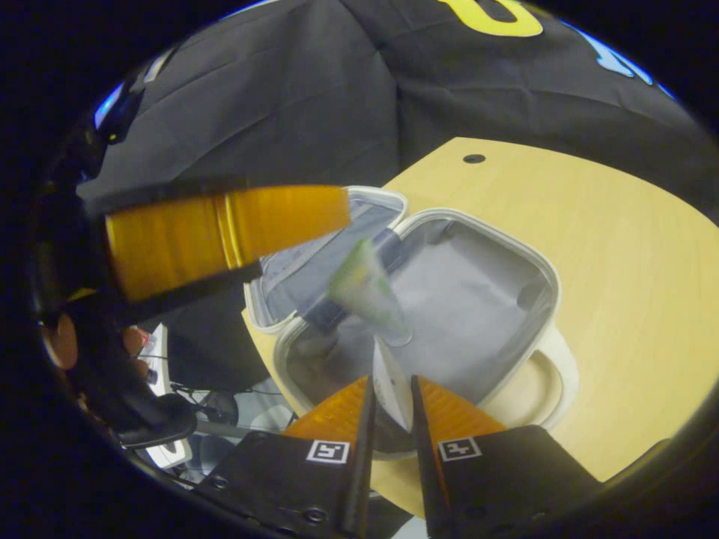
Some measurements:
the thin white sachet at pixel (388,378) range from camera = 12 cm
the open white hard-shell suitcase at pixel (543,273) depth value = 18 cm
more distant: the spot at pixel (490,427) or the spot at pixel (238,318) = The spot at pixel (238,318)
